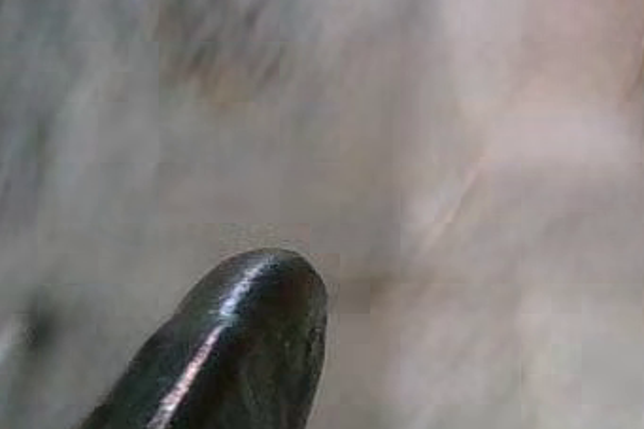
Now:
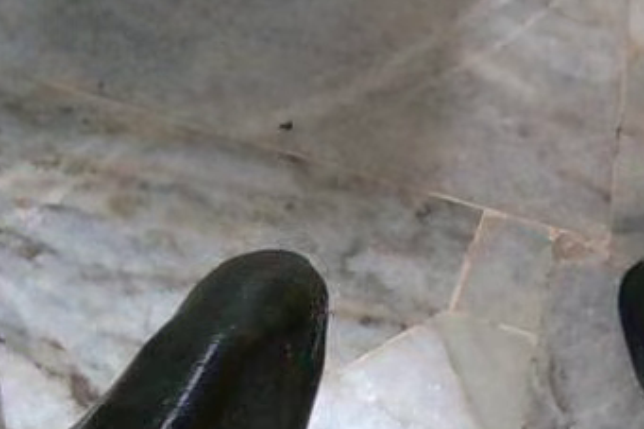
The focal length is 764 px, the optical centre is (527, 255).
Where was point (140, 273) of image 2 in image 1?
out of view
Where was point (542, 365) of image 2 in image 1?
out of view
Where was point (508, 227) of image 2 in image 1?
out of view
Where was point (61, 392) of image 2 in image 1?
out of view
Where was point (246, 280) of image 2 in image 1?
on the gripper
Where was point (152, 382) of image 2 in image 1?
on the gripper
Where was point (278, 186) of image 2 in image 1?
out of view
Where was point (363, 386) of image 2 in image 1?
out of view
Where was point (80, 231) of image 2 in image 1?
out of view
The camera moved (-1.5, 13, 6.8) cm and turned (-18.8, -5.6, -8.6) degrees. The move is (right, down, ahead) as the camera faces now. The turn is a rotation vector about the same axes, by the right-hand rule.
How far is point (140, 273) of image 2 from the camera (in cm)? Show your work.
Match in image 1: out of view, so can't triangulate
Estimated depth ~ 67.0 cm
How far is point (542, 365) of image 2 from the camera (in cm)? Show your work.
Match in image 1: out of view, so can't triangulate
Estimated depth ~ 63.8 cm
